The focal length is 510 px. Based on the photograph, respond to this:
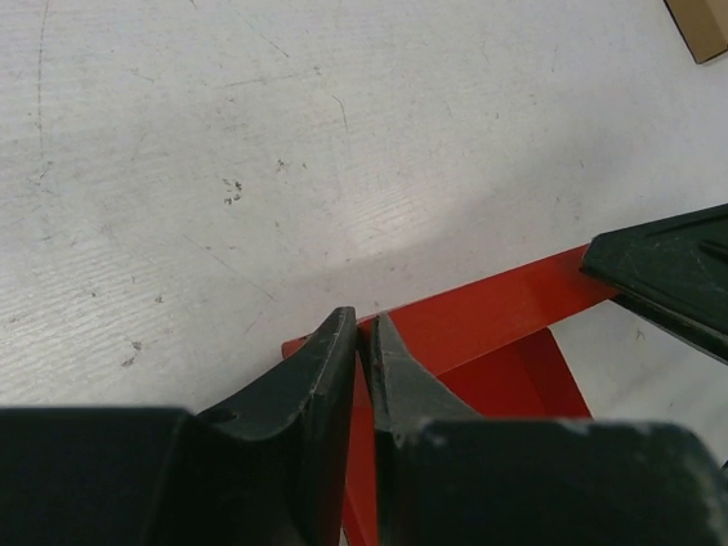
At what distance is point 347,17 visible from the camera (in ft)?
0.882

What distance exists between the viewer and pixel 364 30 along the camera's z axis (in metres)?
0.273

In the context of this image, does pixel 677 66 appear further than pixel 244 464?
Yes

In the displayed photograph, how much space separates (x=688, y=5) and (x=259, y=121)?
15.50 inches

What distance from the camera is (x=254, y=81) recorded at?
0.238 meters

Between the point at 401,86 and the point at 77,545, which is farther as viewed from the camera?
the point at 401,86

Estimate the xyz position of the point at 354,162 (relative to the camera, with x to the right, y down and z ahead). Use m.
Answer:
(-0.004, -0.055, 0.253)

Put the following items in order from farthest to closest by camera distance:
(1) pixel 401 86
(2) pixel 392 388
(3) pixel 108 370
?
(1) pixel 401 86 → (3) pixel 108 370 → (2) pixel 392 388

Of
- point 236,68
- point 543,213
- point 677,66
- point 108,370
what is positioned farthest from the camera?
point 677,66

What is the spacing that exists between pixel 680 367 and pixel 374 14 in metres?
0.294

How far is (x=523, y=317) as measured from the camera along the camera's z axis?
174 mm

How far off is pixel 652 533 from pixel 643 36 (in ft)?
1.525

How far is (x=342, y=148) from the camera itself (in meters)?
0.251

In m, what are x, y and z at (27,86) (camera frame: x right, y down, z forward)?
(-0.130, -0.072, 0.196)

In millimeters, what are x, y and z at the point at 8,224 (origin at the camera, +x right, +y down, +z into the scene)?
(-128, -17, 184)

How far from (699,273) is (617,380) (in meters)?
0.163

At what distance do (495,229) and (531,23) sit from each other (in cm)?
15.8

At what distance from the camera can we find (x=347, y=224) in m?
0.244

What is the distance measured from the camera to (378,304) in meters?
0.243

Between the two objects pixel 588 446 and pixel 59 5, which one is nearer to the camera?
pixel 588 446

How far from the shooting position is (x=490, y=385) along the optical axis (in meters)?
0.251

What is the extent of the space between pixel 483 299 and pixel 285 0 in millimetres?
187

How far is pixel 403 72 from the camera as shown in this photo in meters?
0.278
